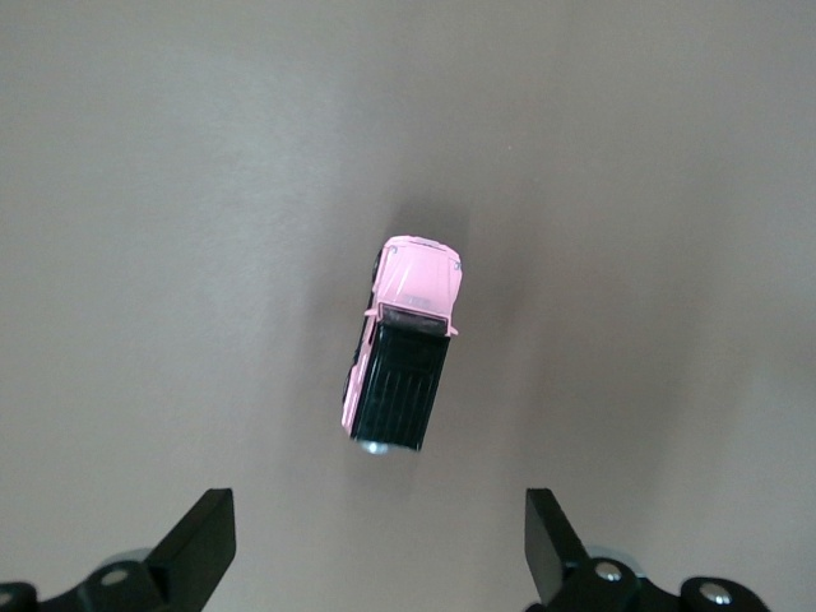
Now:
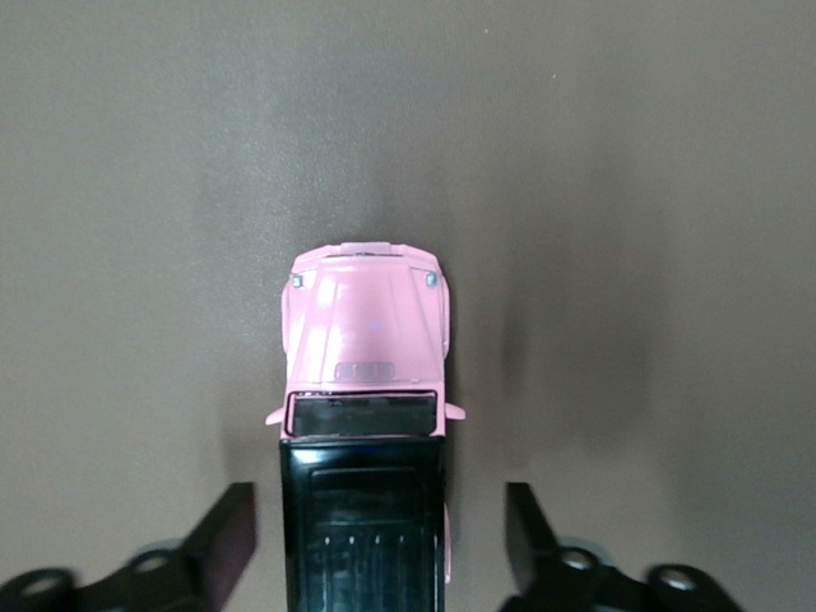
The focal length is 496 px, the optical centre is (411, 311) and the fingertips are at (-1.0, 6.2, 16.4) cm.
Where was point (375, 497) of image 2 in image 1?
[415, 357]
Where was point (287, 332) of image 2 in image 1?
[381, 272]
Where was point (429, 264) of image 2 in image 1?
[456, 258]
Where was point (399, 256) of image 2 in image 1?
[444, 251]
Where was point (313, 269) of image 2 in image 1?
[401, 246]
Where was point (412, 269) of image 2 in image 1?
[449, 259]
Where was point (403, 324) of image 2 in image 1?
[439, 284]
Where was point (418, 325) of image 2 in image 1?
[446, 286]
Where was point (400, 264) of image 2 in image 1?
[444, 255]
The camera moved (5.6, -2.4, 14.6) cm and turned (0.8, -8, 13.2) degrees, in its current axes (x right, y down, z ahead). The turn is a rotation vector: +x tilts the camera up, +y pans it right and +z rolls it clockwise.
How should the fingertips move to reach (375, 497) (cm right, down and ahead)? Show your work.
In image 1: (415, 357)
Lens distortion: small
Corrected for the turn = (415, 357) rotated by (-0.8, 8, -13.2) degrees = (496, 354)
Disparity in y = 354 − 497 = -143 px
Pixels from centre = 354 − 311 = 43 px
Depth = (focal length × move down − pixels from centre × move ahead) ÷ disparity = (496 × (-2.4) − 43 × 14.6) ÷ (-143) = (-1190.4 − 627.8) ÷ (-143) = -1818.2 ÷ (-143) = 12.7 cm
Right of the camera = (x − centre x) × depth ÷ focal length = (375 − 411) × 12.7 ÷ 496 = -0.9 cm
Down from the camera = (y − centre y) × depth ÷ focal length = (497 − 311) × 12.7 ÷ 496 = 4.8 cm
From the fingertips = (right, down, depth) − fingertips = (-0.9, 4.8, 12.7) − (-1.0, 6.2, 16.4) = (0.1, -1.4, -3.7) cm
If I closed now, would that point be between the fingertips? maybe
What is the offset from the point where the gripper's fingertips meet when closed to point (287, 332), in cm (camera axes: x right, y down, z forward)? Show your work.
In image 1: (381, 272)
Lens distortion: small
Corrected for the turn = (381, 272) rotated by (-0.8, 8, -13.2) degrees = (442, 279)
Disparity in x = 442 − 287 = 155 px
Pixels from centre = 442 − 411 = 31 px
Depth = (focal length × move right − pixels from centre × move ahead) ÷ disparity = (496 × 5.6 − 31 × 14.6) ÷ 155 = (2777.6 − 452.6) ÷ 155 = 2325 ÷ 155 = 15.0 cm
Right of the camera = (x − centre x) × depth ÷ focal length = (287 − 411) × 15.0 ÷ 496 = -3.8 cm
Down from the camera = (y − centre y) × depth ÷ focal length = (332 − 311) × 15.0 ÷ 496 = 0.6 cm
From the fingertips = (right, down, depth) − fingertips = (-3.8, 0.6, 15.0) − (-1.0, 6.2, 16.4) = (-2.8, -5.6, -1.4) cm
If I closed now, would that point be between the fingertips? no
